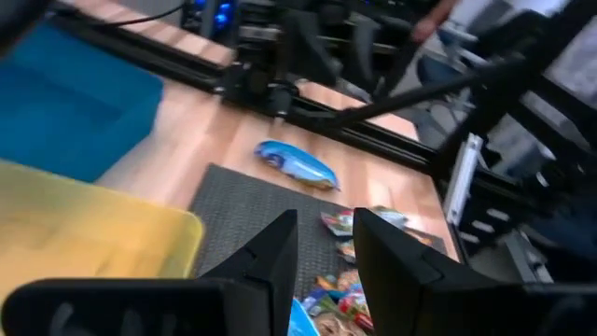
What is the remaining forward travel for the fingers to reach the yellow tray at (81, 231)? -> That'd be 14.2 centimetres.
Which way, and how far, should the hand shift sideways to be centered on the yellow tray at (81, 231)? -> Approximately 21.2 centimetres left.
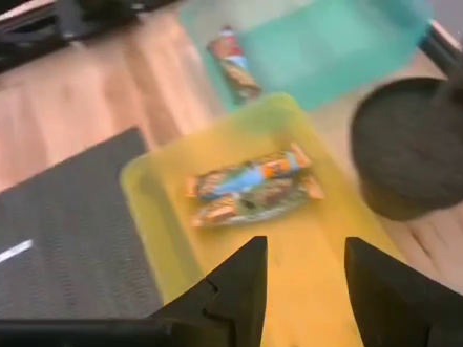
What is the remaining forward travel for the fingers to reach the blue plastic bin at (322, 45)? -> That'd be 40.0 centimetres.
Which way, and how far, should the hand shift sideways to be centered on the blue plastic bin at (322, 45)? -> Approximately 5.4 centimetres right.
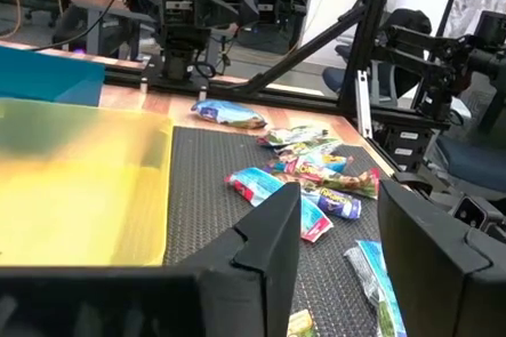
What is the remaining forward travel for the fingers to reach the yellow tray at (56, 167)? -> That'd be 27.1 centimetres.
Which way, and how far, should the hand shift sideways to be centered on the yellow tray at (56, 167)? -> Approximately 29.0 centimetres left.
